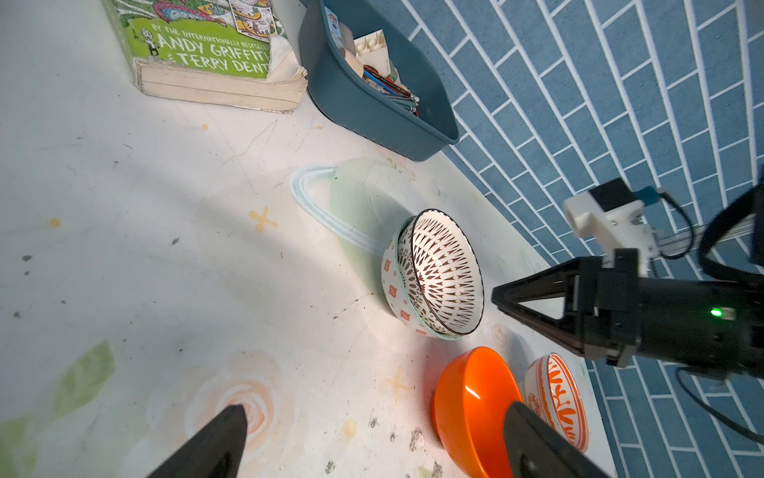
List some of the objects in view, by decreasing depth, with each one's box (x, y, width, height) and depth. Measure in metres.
- white orange patterned bowl: [523, 353, 66, 100]; 0.328 m
- white orange patterned bowl: [398, 209, 86, 126]; 0.305 m
- blue plastic basket: [299, 0, 159, 161]; 0.292 m
- orange bowl: [431, 347, 91, 131]; 0.285 m
- white orange patterned bowl: [381, 230, 79, 110]; 0.234 m
- white patterned bowl: [396, 217, 65, 123]; 0.223 m
- green paperback book: [103, 0, 204, 112]; 0.220 m

